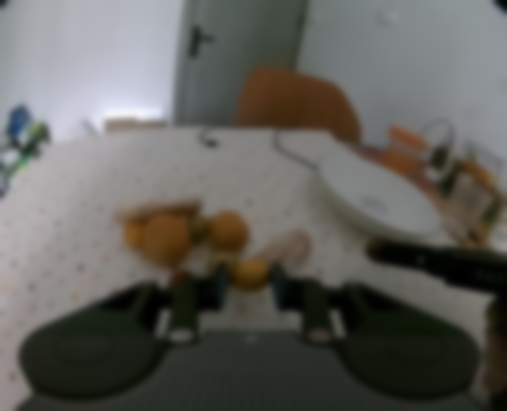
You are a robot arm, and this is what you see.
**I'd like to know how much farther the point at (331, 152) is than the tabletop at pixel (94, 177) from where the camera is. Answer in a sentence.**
Measured from the camera, the point at (331, 152) sits behind the tabletop at pixel (94, 177) by 0.208m.

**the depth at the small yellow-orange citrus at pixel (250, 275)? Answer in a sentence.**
The small yellow-orange citrus at pixel (250, 275) lies at roughly 0.138m from the camera.

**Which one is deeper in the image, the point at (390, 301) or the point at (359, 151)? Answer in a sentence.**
Of the point at (359, 151) and the point at (390, 301), the one farther from the camera is the point at (359, 151).

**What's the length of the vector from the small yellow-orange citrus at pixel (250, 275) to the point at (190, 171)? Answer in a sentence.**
A string stretched from the small yellow-orange citrus at pixel (250, 275) to the point at (190, 171) would measure 0.224m.

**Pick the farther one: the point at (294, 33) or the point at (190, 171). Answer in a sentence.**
Of the point at (294, 33) and the point at (190, 171), the one with the larger depth is the point at (294, 33).

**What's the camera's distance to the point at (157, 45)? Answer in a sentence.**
The depth of the point at (157, 45) is 1.167m.

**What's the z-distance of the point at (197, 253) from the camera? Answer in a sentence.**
The depth of the point at (197, 253) is 0.205m.

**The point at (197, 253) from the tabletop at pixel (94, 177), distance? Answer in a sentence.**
The distance from the point at (197, 253) to the tabletop at pixel (94, 177) is 0.204m.

